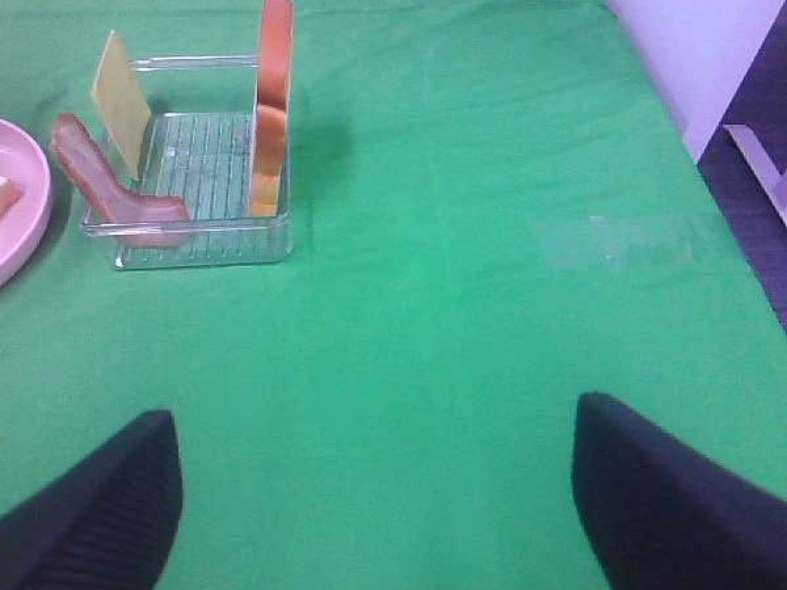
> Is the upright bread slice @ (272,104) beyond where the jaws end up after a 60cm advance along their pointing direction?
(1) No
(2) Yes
1
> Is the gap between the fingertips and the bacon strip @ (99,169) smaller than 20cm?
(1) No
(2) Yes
1
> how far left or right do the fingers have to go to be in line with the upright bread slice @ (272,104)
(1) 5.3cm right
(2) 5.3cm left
2
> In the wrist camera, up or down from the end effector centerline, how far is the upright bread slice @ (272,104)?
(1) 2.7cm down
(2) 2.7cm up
2
